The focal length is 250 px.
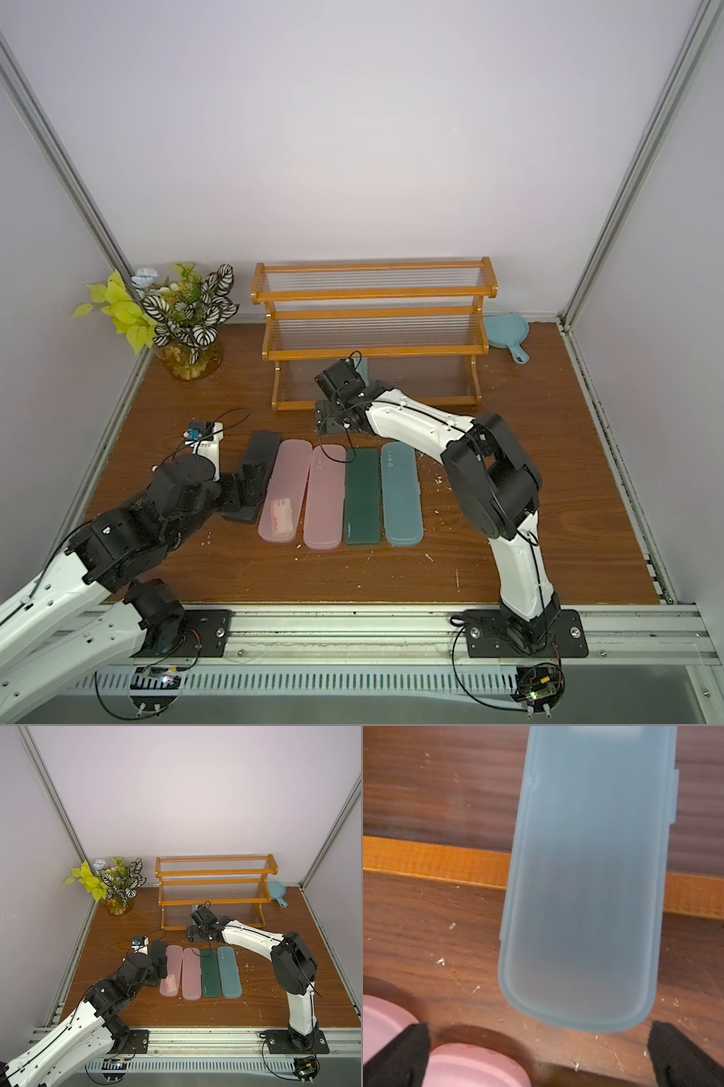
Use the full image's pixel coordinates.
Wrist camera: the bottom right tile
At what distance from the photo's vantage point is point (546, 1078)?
0.523 feet

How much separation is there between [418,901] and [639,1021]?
0.504 ft

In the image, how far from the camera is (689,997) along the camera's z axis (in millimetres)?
158

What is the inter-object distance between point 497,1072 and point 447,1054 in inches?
1.26

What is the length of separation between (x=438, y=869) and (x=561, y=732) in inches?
4.01

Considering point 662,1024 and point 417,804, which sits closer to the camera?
point 662,1024

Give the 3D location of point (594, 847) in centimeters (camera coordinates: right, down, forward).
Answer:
(2.6, -2.8, 12.7)

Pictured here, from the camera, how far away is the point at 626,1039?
15.8 centimetres

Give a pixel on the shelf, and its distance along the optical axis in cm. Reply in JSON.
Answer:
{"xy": [401, 859], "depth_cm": 14.8}

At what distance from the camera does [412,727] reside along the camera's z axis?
0.174 m

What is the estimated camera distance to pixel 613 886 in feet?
0.410

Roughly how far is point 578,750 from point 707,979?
14.6 cm

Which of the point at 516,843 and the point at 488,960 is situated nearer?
the point at 516,843

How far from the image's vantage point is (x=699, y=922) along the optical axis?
16.0 cm

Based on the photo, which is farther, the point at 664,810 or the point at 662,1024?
the point at 664,810

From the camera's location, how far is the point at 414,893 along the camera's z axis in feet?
0.568

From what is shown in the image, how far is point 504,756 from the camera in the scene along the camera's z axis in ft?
0.553

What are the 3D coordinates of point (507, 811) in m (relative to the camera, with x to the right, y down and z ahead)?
(-0.025, -0.060, 0.166)
